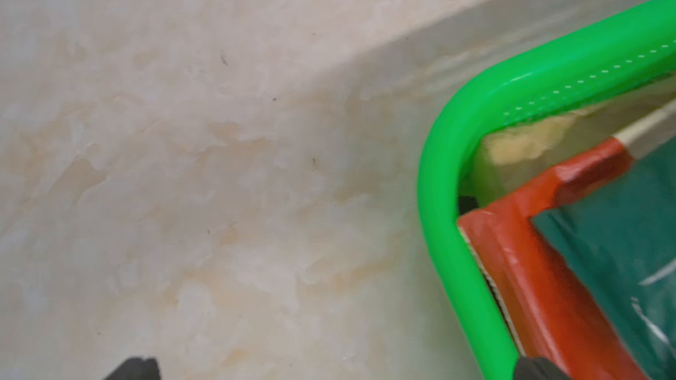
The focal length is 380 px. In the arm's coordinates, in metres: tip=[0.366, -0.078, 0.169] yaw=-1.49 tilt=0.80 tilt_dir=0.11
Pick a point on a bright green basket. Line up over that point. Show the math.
Bright green basket: pixel (650, 40)
Where the gripper would land: (332, 318)
Error right in the image: about 0.160 m
Error up in the image: about 0.125 m
Image right, in the arm's axes = (cos(yaw), sin(yaw)) = (cos(-1.49), sin(-1.49)) = (0.081, -0.997)
Image up, in the arm's axes = (-sin(yaw), cos(yaw)) = (0.997, 0.081)
Move = error right * image right + error up * image up = 0.160 * (0.081, -0.997) + 0.125 * (0.997, 0.081) = (0.138, -0.149) m
Target = tip + move = (0.366, -0.078) + (0.138, -0.149) = (0.504, -0.227) m
Length of the move = sqrt(0.138^2 + (-0.149)^2) = 0.203 m
Already lined up (within 0.02 m)? 0.203 >= 0.02, so no
